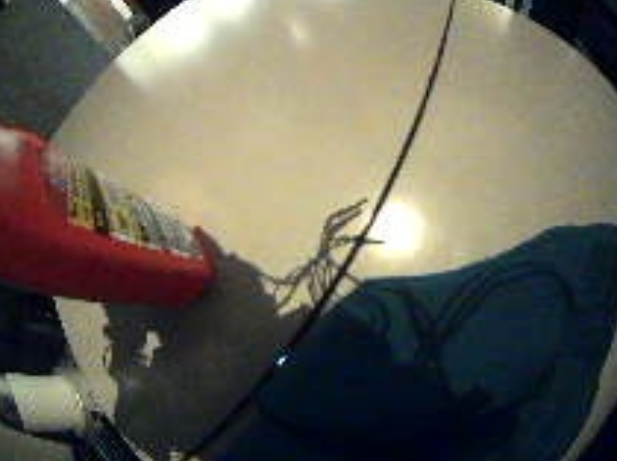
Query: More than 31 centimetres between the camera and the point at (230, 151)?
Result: no
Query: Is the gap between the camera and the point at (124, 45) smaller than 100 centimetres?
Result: no
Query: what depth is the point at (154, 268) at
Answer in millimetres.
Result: 99 millimetres.
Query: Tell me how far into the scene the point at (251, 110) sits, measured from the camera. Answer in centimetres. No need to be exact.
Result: Its depth is about 20 centimetres.
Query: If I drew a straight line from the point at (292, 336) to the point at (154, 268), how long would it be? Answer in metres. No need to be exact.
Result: It's about 0.09 metres.
